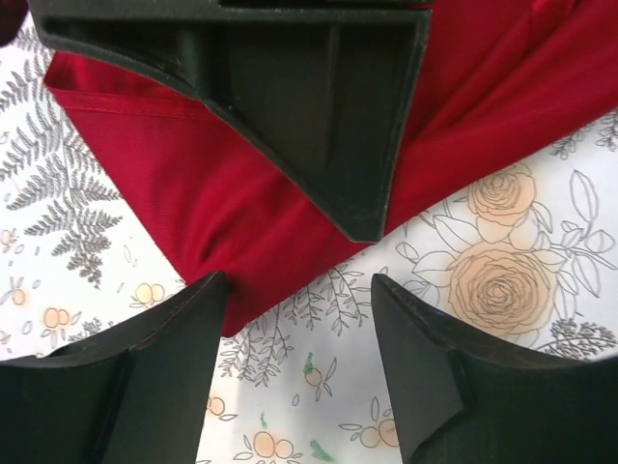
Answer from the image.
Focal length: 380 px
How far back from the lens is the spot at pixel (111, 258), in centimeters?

Approx. 19.4 centimeters

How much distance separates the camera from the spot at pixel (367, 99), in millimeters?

Approx. 113 millimeters

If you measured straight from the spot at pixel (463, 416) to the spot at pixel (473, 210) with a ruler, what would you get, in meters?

Approx. 0.110 meters

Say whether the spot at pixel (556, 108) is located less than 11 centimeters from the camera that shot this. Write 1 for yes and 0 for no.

0

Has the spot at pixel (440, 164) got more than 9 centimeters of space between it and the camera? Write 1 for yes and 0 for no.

1

